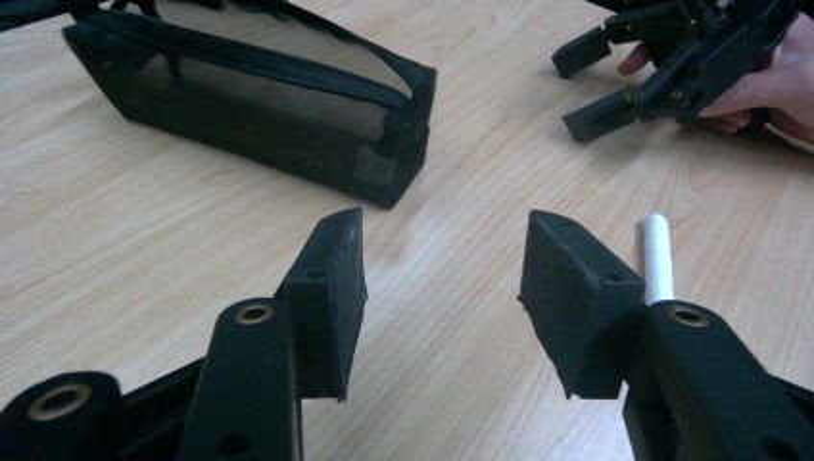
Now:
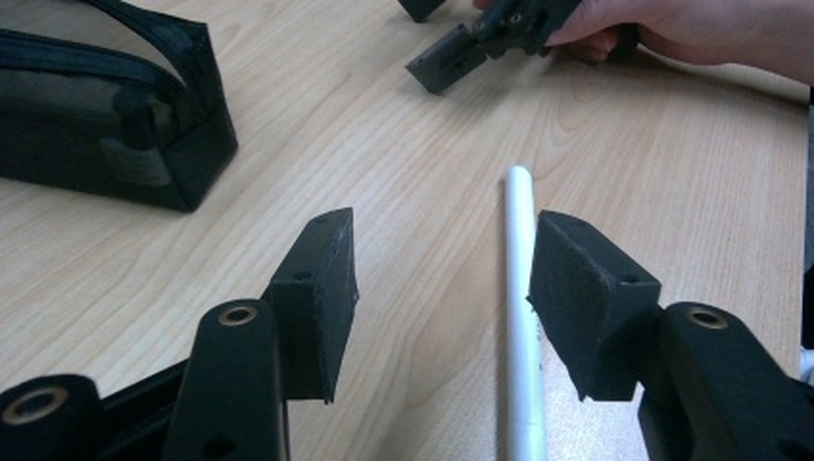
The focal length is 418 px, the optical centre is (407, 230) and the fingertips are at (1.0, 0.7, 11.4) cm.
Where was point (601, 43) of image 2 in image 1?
[736, 119]
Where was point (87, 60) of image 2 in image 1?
[370, 90]
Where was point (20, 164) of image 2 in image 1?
[276, 154]
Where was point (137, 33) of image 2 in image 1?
[396, 72]
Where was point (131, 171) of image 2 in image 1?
[370, 172]
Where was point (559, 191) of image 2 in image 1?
[689, 240]
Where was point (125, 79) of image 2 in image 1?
[390, 106]
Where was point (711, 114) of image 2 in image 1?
out of view
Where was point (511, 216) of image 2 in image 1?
[652, 256]
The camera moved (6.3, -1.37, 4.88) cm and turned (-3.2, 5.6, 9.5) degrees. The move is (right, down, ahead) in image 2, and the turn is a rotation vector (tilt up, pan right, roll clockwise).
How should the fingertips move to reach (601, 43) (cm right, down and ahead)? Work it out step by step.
In image 1: (736, 119)
Lens distortion: small
Corrected for the turn = (736, 119) rotated by (3.2, -5.6, -9.5) degrees = (657, 55)
Parallax in x = 657 - 601 = 56 px
Pixels from centre = 657 - 407 = 250 px
Depth = (focal length * move right - pixels from centre * move ahead) / parallax = (418 * 6.3 - 250 * 4.88) / 56 = (2633.4 - 1220) / 56 = 1413.4 / 56 = 25.2 cm
Right of the camera: about 11.8 cm
Down from the camera: about -11.4 cm
Offset = (right, down, depth) - fingertips = (11.8, -11.4, 25.2) - (1.0, 0.7, 11.4) = (10.8, -12.1, 13.8) cm
If I closed now, would that point be between the fingertips? no
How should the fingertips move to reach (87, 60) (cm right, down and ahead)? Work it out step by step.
In image 1: (370, 90)
Lens distortion: small
Corrected for the turn = (370, 90) rotated by (3.2, -5.6, -9.5) degrees = (302, 73)
Parallax in x = 302 - 87 = 215 px
Pixels from centre = 302 - 407 = -105 px
Depth = (focal length * move right - pixels from centre * move ahead) / parallax = (418 * 6.3 - (-105) * 4.88) / 215 = (2633.4 - (-512.4)) / 215 = 3145.8 / 215 = 14.6 cm
Right of the camera = (x - centre x) * depth / focal length = (87 - 407) * 14.6 / 418 = -11.2 cm
Down from the camera = (y - centre y) * depth / focal length = (60 - 230) * 14.6 / 418 = -5.9 cm
Offset = (right, down, depth) - fingertips = (-11.2, -5.9, 14.6) - (1.0, 0.7, 11.4) = (-12.2, -6.6, 3.2) cm
If I closed now, would that point be between the fingertips? no
